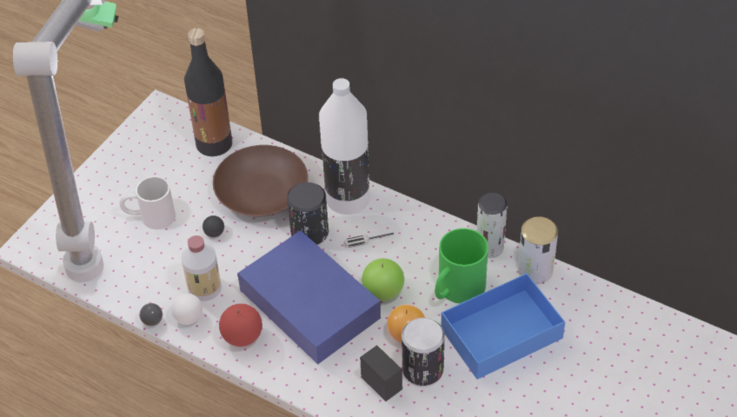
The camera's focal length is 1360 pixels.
From the viewpoint of this shot, is the box @ x=381, y=373 under 1 m away? Write 1 for yes and 0 for no.
Answer:
0
From where this photo was taken, how far away is the spot at x=84, y=15, in meters? No need to be exact. Digits only.
Answer:
2.5
Estimate the distance from the camera to the bottle @ x=345, y=150. Answer in meters. No need to be exact. Digits only.
Answer:
2.5
How far off is the can @ x=422, y=351 from the bottle @ x=345, y=150, in meters? No need to be exact. Digits only.
Answer:
0.4
